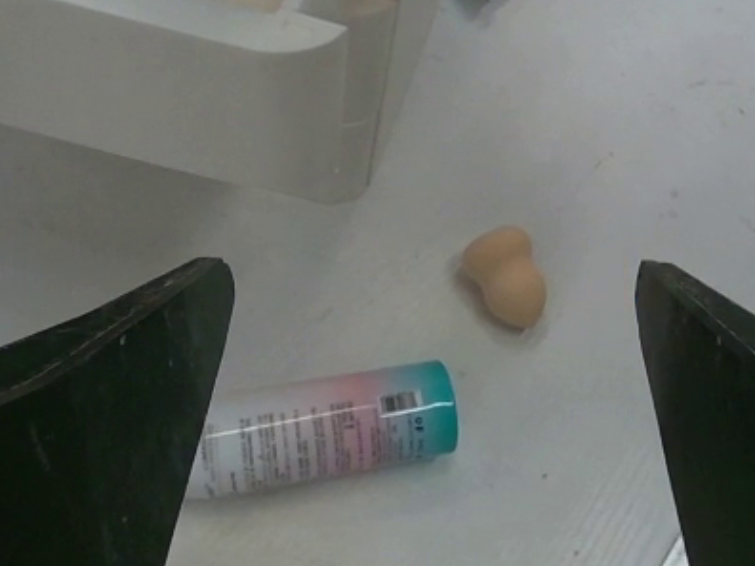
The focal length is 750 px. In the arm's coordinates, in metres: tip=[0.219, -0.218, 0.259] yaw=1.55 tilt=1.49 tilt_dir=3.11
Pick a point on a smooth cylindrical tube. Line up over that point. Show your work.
Smooth cylindrical tube: at (328, 429)
Spot straight below the gripper: (348, 524)
Gap right in the image: about -0.015 m
Gap up in the image: about 0.030 m
Image right, in the arm's axes = (cos(yaw), sin(yaw)) = (cos(1.55), sin(1.55)) = (0.021, 1.000)
Image up, in the arm's axes = (-sin(yaw), cos(yaw)) = (-1.000, 0.021)
Move = gap right * image right + gap up * image up = -0.015 * (0.021, 1.000) + 0.030 * (-1.000, 0.021) = (-0.030, -0.014) m
New position = tip + move = (0.219, -0.218) + (-0.030, -0.014) = (0.189, -0.232) m
Length of the move = sqrt((-0.030)^2 + (-0.014)^2) = 0.033 m
Lined up to begin with (within 0.02 m)? 0.033 >= 0.02, so no
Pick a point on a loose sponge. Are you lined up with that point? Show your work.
Loose sponge: at (508, 275)
Spot straight below the gripper: (348, 524)
Gap right in the image: about 0.071 m
Gap up in the image: about 0.120 m
Image right, in the arm's axes = (cos(yaw), sin(yaw)) = (cos(1.55), sin(1.55)) = (0.021, 1.000)
Image up, in the arm's axes = (-sin(yaw), cos(yaw)) = (-1.000, 0.021)
Move = gap right * image right + gap up * image up = 0.071 * (0.021, 1.000) + 0.120 * (-1.000, 0.021) = (-0.119, 0.074) m
New position = tip + move = (0.219, -0.218) + (-0.119, 0.074) = (0.100, -0.144) m
Length of the move = sqrt((-0.119)^2 + 0.074^2) = 0.140 m
Lined up (within 0.02 m)? 0.140 >= 0.02, so no
